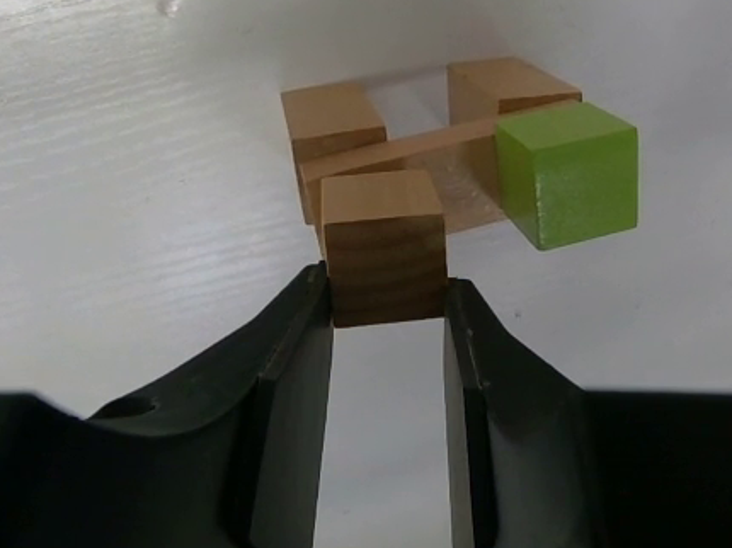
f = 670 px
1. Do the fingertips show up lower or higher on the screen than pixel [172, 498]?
In the image, the fingertips appear higher than pixel [172, 498].
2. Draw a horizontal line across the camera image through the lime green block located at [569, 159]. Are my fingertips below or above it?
The fingertips appear below the lime green block located at [569, 159] in the camera image.
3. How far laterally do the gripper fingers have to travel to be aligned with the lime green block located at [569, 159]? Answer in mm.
About 39 mm to the right, I think.
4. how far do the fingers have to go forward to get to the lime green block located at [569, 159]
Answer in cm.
That'd be 1.8 cm.
